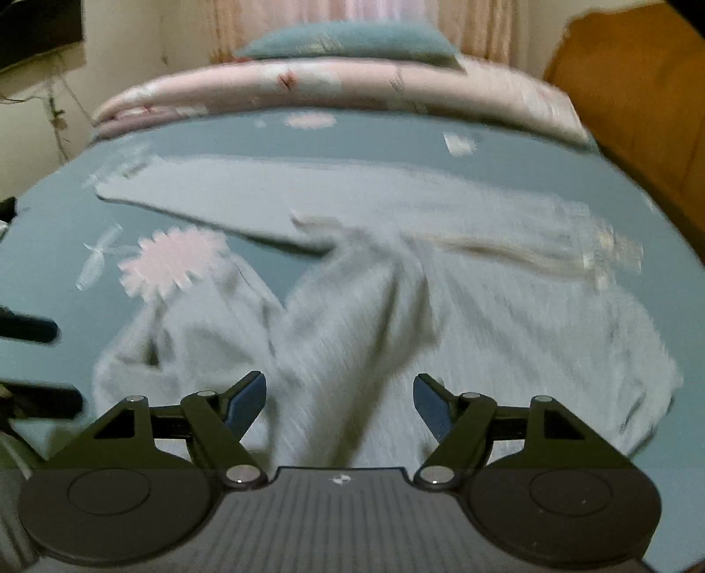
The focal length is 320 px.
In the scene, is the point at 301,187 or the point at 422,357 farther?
the point at 301,187

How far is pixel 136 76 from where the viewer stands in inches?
62.90

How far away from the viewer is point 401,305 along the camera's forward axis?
22.8cm

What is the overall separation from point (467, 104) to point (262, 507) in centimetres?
98.1

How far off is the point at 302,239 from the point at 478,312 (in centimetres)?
19.2

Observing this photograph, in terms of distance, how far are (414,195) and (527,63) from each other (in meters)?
2.340

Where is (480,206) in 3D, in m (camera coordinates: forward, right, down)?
(0.385, 0.178, -0.123)

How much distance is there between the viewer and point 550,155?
603 millimetres

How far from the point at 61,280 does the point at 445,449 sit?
0.491 metres

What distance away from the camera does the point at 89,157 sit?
821 millimetres

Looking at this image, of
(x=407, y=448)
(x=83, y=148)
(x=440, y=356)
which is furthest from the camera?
(x=83, y=148)

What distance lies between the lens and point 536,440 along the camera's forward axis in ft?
0.206

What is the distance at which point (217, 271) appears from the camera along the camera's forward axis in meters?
0.249

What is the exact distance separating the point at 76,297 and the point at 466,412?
420mm

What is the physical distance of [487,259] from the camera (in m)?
0.293

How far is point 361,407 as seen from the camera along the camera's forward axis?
20.5 centimetres

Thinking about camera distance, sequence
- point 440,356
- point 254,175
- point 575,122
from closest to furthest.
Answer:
point 440,356
point 254,175
point 575,122

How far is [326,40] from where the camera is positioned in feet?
2.551

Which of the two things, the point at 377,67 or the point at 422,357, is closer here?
the point at 422,357

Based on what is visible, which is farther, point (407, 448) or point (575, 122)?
point (575, 122)

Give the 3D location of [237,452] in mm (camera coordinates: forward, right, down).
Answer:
(65, -23, 34)

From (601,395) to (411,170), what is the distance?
407mm

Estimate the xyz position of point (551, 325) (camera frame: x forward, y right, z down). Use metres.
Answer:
(0.233, 0.174, 0.020)
